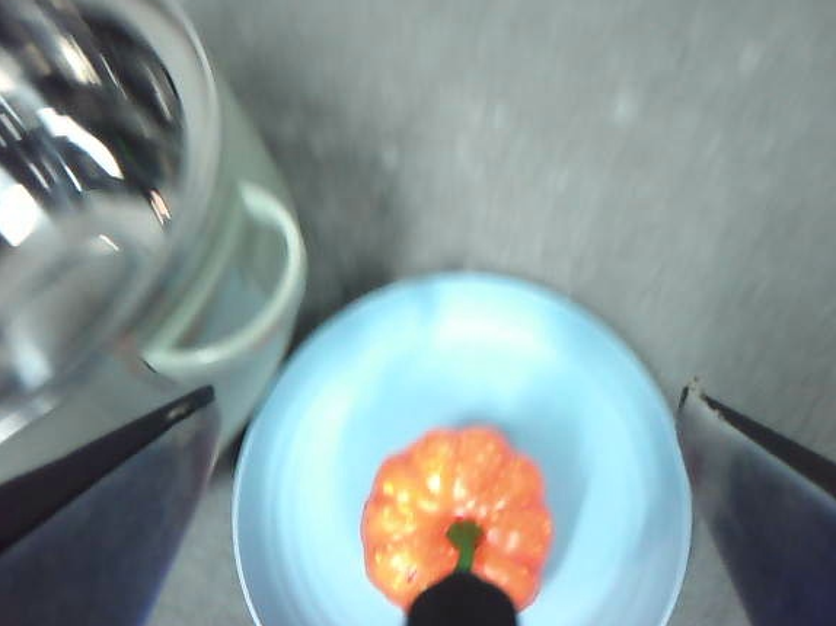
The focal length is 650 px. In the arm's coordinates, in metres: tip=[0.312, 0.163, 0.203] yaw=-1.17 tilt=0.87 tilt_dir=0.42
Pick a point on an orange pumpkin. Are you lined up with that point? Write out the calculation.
Orange pumpkin: at (458, 518)
Spot straight below the gripper: (453, 511)
Error right in the image ≈ 0.001 m
Error up in the image ≈ -0.003 m
Image right, in the arm's axes = (cos(yaw), sin(yaw)) = (cos(-1.17), sin(-1.17)) = (0.390, -0.921)
Image up, in the arm's axes = (-sin(yaw), cos(yaw)) = (0.921, 0.390)
Move = error right × image right + error up × image up = 0.001 × (0.390, -0.921) + (-0.003) × (0.921, 0.390) = (-0.002, -0.002) m
Target = tip + move = (0.312, 0.163) + (-0.002, -0.002) = (0.310, 0.161) m
Distance to move = √((-0.002)² + (-0.002)²) = 0.003 m
Lined up (within 0.02 m)? 0.003 < 0.02, so yes
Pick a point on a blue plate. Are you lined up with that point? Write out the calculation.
Blue plate: at (325, 485)
Spot straight below the gripper: (453, 511)
Error right in the image ≈ -0.062 m
Error up in the image ≈ 0.021 m
Image right, in the arm's axes = (cos(yaw), sin(yaw)) = (cos(-1.17), sin(-1.17)) = (0.390, -0.921)
Image up, in the arm's axes = (-sin(yaw), cos(yaw)) = (0.921, 0.390)
Move = error right × image right + error up × image up = -0.062 × (0.390, -0.921) + 0.021 × (0.921, 0.390) = (-0.005, 0.065) m
Target = tip + move = (0.312, 0.163) + (-0.005, 0.065) = (0.307, 0.228) m
Distance to move = √((-0.005)² + 0.065²) = 0.065 m
Lined up (within 0.02 m)? 0.065 ≥ 0.02, so no
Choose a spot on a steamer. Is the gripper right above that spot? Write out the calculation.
Steamer: at (222, 294)
Spot straight below the gripper: (453, 511)
Error right in the image ≈ -0.085 m
Error up in the image ≈ 0.066 m
Image right, in the arm's axes = (cos(yaw), sin(yaw)) = (cos(-1.17), sin(-1.17)) = (0.390, -0.921)
Image up, in the arm's axes = (-sin(yaw), cos(yaw)) = (0.921, 0.390)
Move = error right × image right + error up × image up = -0.085 × (0.390, -0.921) + 0.066 × (0.921, 0.390) = (0.028, 0.104) m
Target = tip + move = (0.312, 0.163) + (0.028, 0.104) = (0.340, 0.267) m
Distance to move = √(0.028² + 0.104²) = 0.108 m
Lined up (within 0.02 m)? 0.108 ≥ 0.02, so no
